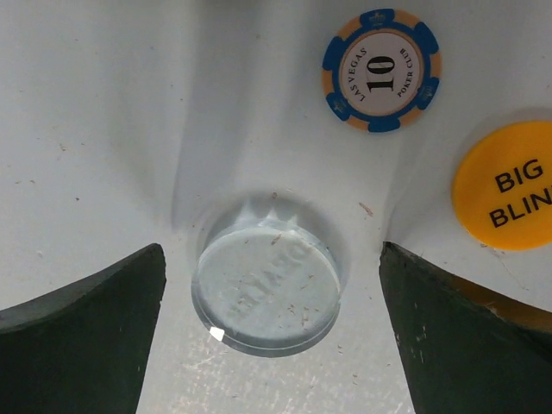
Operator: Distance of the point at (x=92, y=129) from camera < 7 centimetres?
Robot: no
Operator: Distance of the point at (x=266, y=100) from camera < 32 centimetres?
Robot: yes
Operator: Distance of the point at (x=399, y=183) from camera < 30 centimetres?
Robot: yes
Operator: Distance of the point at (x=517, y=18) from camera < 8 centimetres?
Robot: no
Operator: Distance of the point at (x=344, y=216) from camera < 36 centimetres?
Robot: yes
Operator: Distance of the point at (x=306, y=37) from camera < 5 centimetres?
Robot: no
